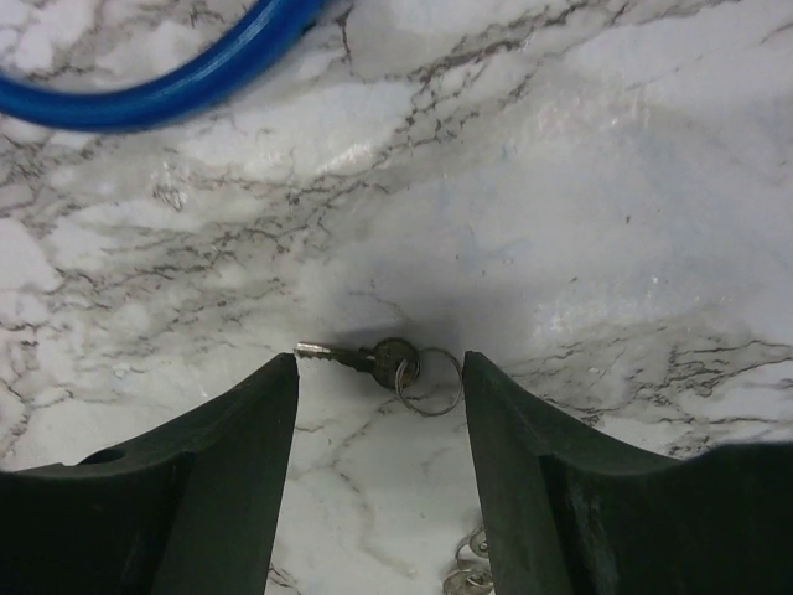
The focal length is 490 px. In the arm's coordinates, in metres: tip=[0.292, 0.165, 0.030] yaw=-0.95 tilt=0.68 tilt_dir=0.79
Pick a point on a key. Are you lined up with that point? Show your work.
Key: at (381, 360)
Where the gripper would land if it went straight down: (388, 347)
Error right in the image: about -0.002 m
Error up in the image: about -0.005 m
Image right, in the arm's axes = (cos(yaw), sin(yaw)) = (cos(-0.95), sin(-0.95)) = (0.582, -0.813)
Image up, in the arm's axes = (-sin(yaw), cos(yaw)) = (0.813, 0.582)
Move = error right * image right + error up * image up = -0.002 * (0.582, -0.813) + (-0.005) * (0.813, 0.582) = (-0.005, -0.001) m
New position = tip + move = (0.292, 0.165) + (-0.005, -0.001) = (0.287, 0.164) m
Length of the move = sqrt((-0.005)^2 + (-0.001)^2) = 0.005 m
Lined up (within 0.02 m)? 0.005 < 0.02, so yes
